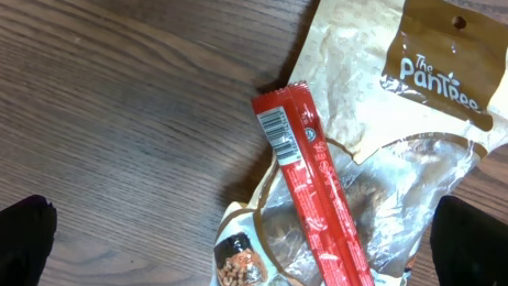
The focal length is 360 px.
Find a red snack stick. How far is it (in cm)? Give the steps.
Location: (285, 109)
Edges: (293, 200), (338, 182)
Size in pixels = √((338 - 293)² + (200 - 182)²) = 48 px
Physical size ≈ 2.7 cm
Depth = focal length × physical size / size in pixels = 360 × 2.7 / 48 = 20.3 cm
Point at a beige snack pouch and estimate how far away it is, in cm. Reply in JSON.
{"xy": [431, 84], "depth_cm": 19.3}
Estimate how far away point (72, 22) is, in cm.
20.8
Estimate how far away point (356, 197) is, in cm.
21.1
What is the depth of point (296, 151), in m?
0.201
